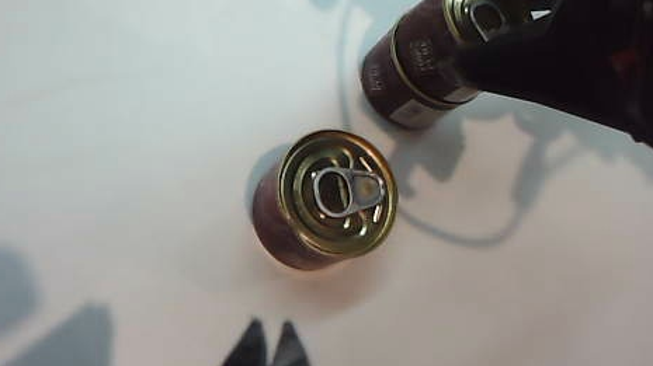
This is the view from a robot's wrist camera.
Please find the distance between the can at 325,202 and the gripper's fingertips. Measure in cm.

16.1

